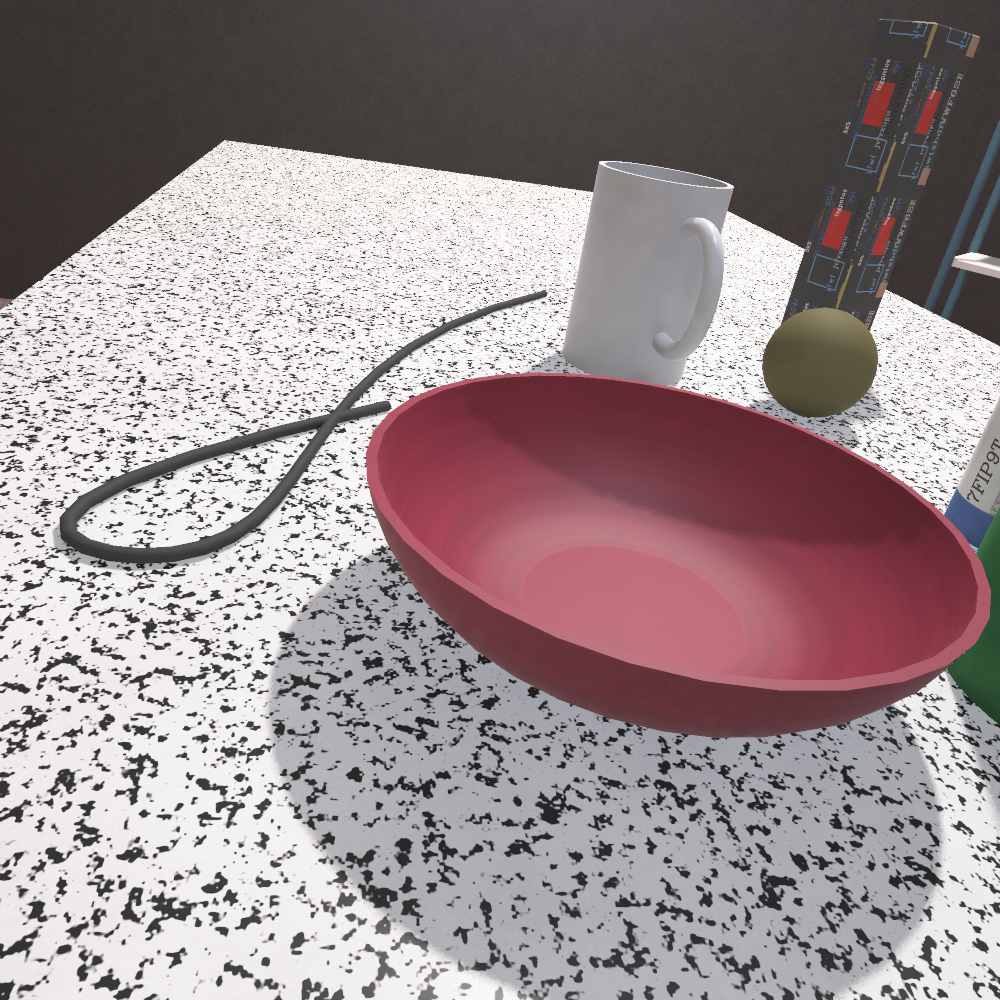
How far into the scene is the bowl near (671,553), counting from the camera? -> Approximately 28.0 centimetres.
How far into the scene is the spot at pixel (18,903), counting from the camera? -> Approximately 14.5 centimetres.
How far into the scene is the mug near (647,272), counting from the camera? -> Approximately 41.2 centimetres.
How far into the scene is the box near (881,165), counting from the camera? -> Approximately 47.2 centimetres.
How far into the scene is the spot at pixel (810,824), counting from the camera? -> Approximately 18.9 centimetres.
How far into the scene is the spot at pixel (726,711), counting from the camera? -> Approximately 16.1 centimetres.
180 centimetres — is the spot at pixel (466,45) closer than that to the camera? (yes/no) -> no
